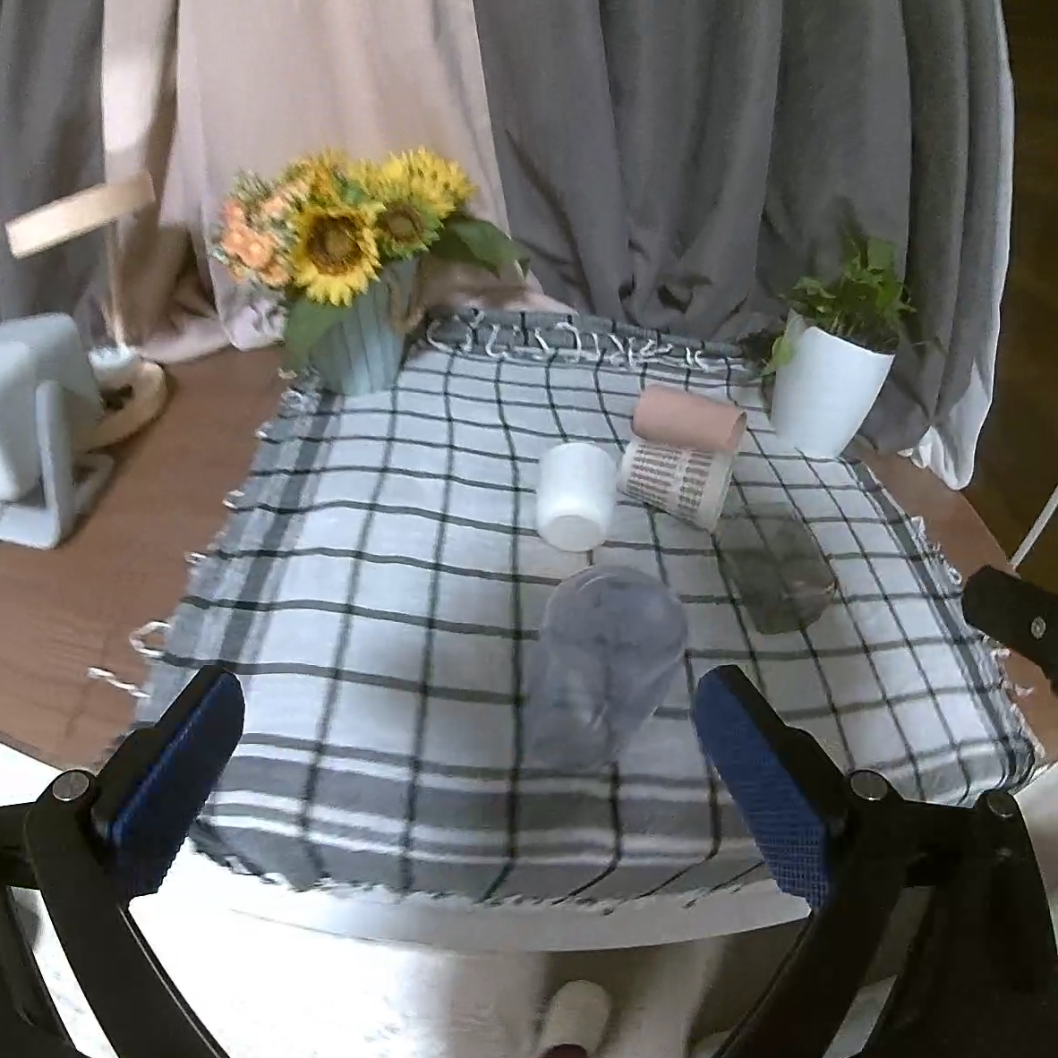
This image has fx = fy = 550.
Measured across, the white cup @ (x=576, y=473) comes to 59 mm.
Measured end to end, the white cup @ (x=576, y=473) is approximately 84 mm.
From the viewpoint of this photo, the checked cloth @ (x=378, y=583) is 396 mm away.
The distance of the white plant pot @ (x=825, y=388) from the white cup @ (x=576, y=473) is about 339 mm.
